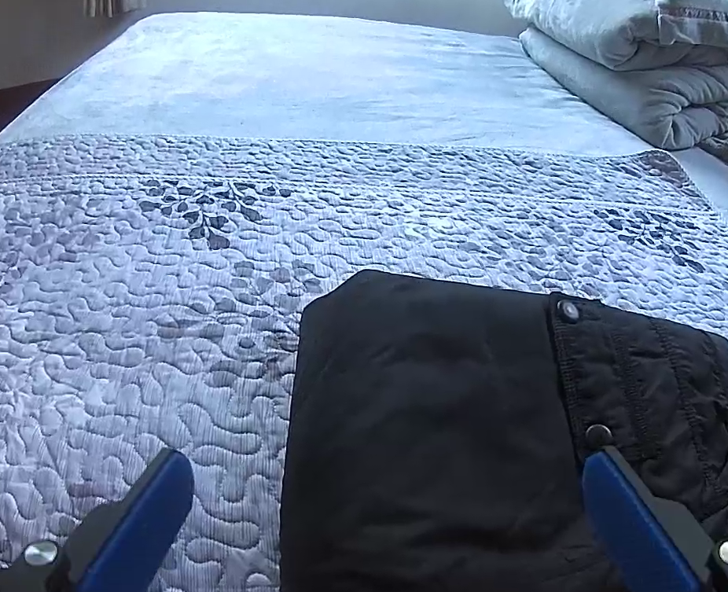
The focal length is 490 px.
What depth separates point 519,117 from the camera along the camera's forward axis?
0.893 metres

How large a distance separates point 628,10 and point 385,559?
113.1cm

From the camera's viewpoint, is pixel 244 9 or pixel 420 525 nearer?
pixel 420 525

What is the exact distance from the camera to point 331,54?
1064 mm

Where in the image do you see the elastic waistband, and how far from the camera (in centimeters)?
[661,387], 27.2 centimeters

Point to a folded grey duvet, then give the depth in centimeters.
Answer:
(637, 42), 84.1 centimeters

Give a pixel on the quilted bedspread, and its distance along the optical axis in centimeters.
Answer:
[71, 317], 39.7 centimeters

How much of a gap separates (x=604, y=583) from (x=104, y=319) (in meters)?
0.439

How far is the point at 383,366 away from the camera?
0.938 ft

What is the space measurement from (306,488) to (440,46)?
4.170 feet

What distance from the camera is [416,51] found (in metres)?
1.155

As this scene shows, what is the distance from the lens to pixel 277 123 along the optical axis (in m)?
0.755

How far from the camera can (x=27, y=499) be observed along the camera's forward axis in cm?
26.7

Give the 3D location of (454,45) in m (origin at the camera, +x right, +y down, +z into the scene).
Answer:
(0.249, -0.721, 1.234)

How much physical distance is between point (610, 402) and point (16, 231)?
0.645 meters

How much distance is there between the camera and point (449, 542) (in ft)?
0.705

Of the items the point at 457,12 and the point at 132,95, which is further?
the point at 457,12

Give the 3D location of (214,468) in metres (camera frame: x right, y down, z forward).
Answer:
(-0.106, 0.119, 0.311)

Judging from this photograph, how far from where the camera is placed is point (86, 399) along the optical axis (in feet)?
1.113

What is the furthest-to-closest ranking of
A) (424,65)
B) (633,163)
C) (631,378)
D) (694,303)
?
(424,65) → (633,163) → (694,303) → (631,378)
